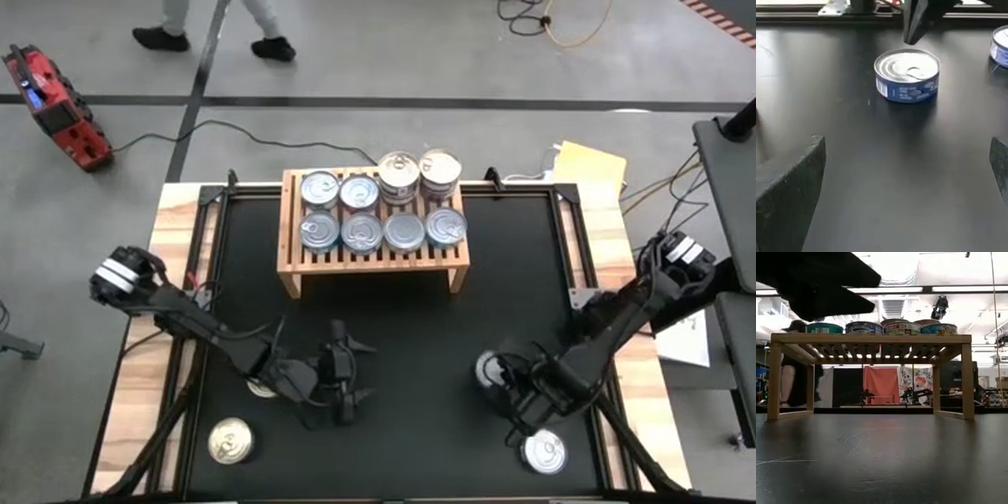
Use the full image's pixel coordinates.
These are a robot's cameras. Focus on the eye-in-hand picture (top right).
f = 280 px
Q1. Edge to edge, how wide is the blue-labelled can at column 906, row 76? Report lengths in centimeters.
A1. 7.8 cm.

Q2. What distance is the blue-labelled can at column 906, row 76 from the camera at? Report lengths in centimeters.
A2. 34.4 cm.

